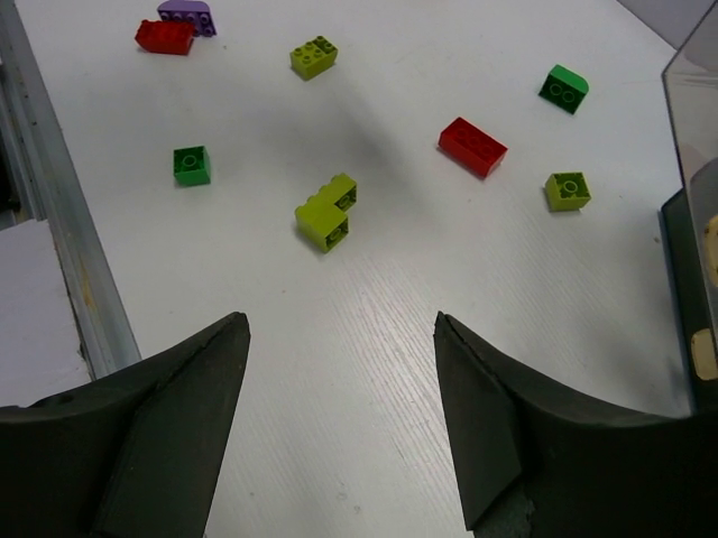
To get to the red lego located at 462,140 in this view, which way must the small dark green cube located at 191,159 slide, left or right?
Right.
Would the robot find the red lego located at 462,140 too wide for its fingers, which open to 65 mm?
No.
